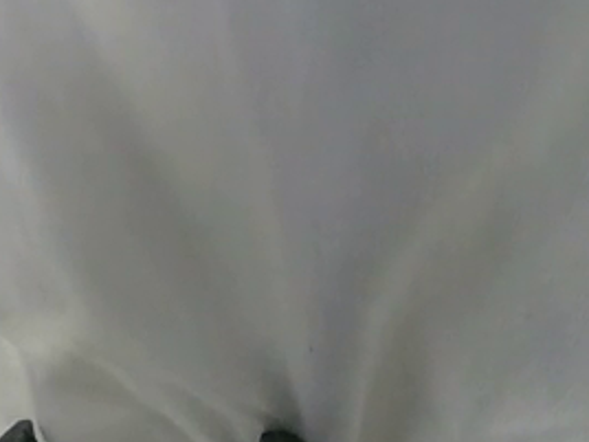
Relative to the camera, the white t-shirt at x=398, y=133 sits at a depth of 0.115m.
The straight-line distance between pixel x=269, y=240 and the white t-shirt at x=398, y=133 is 0.025m.
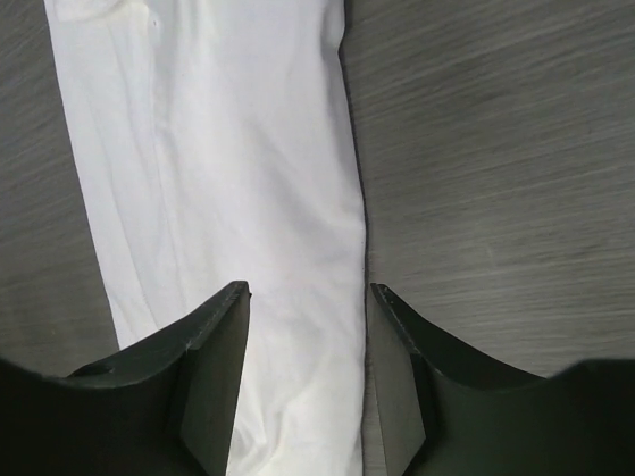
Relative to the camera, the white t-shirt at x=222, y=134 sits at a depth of 0.259m.
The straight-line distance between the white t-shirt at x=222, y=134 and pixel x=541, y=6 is 0.171m.
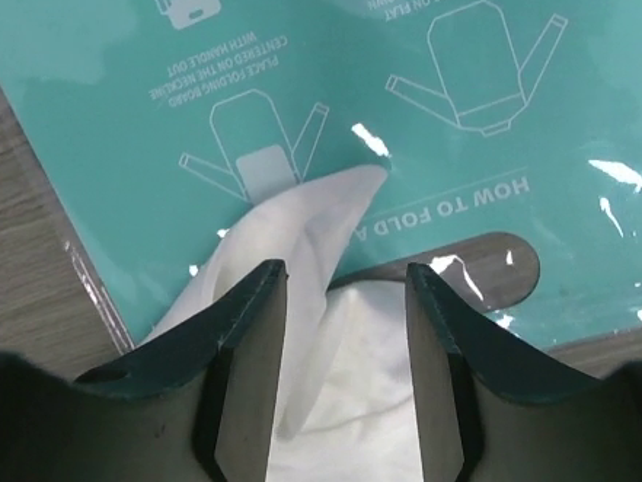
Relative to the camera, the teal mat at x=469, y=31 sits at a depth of 0.177m.
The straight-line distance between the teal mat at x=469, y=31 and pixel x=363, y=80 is 0.038m.
